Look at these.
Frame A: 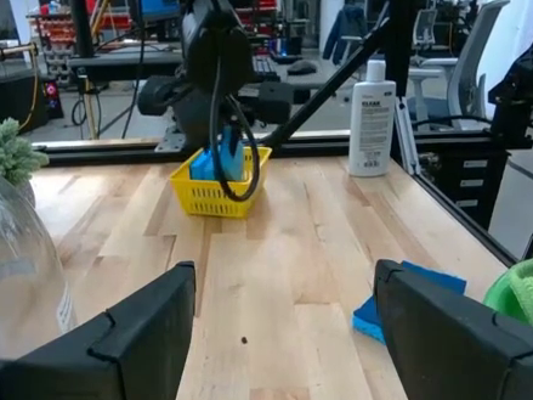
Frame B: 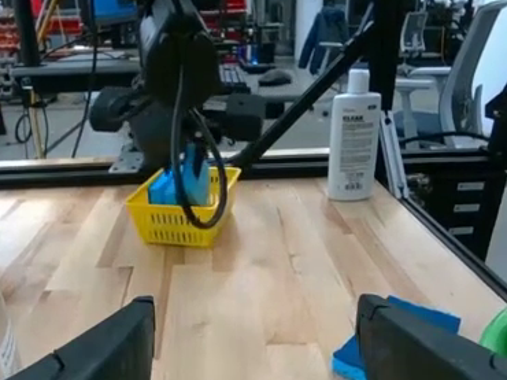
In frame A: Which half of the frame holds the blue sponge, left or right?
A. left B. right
B.
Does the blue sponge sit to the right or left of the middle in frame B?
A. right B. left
A.
